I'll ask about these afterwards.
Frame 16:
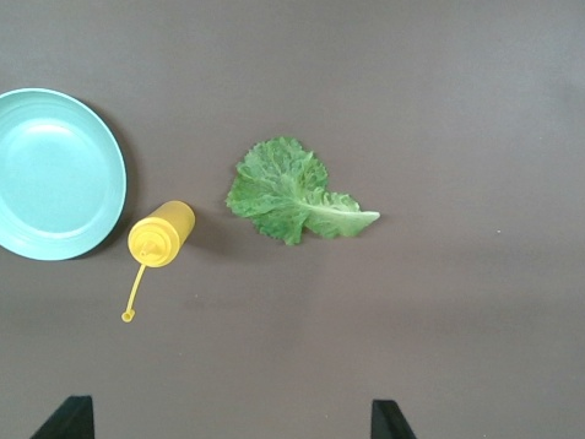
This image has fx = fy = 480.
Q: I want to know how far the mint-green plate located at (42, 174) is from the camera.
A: about 55.3 cm
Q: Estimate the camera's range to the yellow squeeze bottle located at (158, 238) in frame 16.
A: about 42.5 cm
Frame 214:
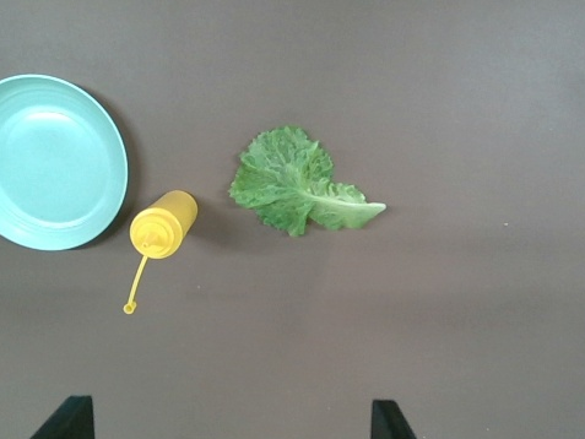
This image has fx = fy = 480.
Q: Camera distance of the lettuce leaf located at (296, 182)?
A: about 54.3 cm
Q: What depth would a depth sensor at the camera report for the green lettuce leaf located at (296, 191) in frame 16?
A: about 55.4 cm
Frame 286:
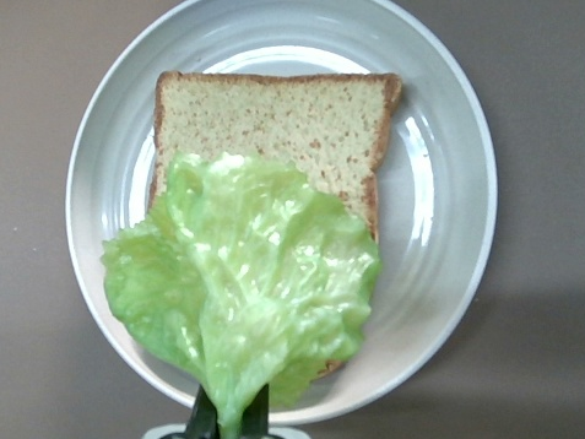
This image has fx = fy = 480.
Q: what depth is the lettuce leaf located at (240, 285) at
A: about 13.9 cm
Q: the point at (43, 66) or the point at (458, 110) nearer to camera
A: the point at (458, 110)
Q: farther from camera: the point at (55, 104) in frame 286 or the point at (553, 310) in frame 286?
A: the point at (55, 104) in frame 286
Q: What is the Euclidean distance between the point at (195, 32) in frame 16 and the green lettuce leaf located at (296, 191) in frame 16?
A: about 21.3 cm
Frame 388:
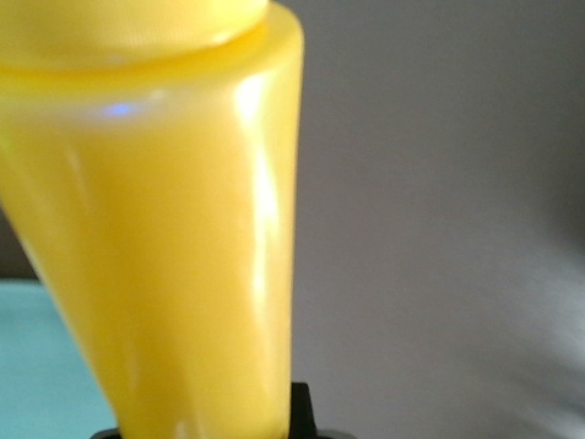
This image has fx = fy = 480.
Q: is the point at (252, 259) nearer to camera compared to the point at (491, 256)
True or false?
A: true
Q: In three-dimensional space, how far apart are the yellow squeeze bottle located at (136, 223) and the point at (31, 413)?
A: about 24.7 cm
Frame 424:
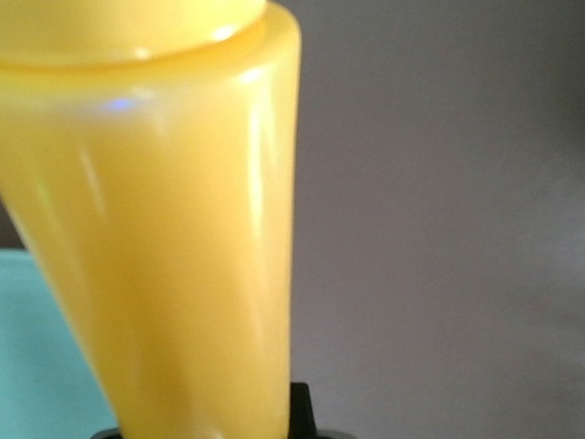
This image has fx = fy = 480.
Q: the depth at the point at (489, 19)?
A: about 23.0 cm
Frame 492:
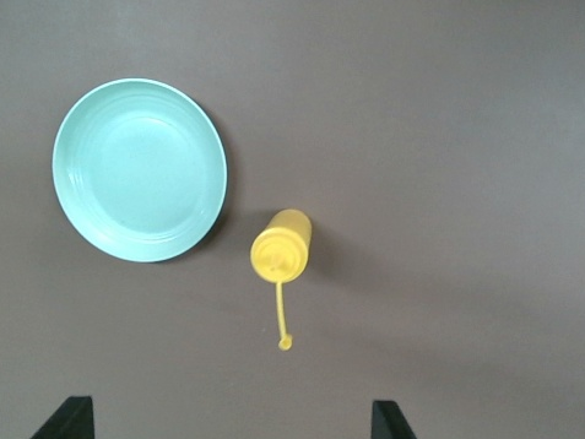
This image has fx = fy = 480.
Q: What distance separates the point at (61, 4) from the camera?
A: about 51.2 cm
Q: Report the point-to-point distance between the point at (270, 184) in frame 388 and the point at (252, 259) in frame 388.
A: about 1.8 cm
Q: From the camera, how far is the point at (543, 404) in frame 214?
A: about 63.4 cm
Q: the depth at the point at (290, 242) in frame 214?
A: about 57.9 cm
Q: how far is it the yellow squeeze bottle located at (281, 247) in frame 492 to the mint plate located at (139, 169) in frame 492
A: about 23.0 cm
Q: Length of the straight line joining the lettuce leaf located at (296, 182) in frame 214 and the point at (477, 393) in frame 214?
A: about 37.2 cm
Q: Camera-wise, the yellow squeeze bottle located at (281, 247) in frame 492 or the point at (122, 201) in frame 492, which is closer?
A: the yellow squeeze bottle located at (281, 247) in frame 492
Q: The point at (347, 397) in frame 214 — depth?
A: about 62.2 cm
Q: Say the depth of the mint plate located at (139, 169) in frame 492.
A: about 53.0 cm
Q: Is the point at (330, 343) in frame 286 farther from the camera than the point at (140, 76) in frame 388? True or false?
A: true
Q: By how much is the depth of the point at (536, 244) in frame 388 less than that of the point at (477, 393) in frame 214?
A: 33.2 cm
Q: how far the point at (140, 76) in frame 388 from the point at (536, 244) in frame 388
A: about 29.1 cm
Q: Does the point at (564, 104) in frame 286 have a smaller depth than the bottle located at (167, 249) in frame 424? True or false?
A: false
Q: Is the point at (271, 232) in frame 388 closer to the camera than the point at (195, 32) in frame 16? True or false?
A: true
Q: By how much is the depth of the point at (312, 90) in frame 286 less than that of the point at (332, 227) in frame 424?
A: 3.4 cm
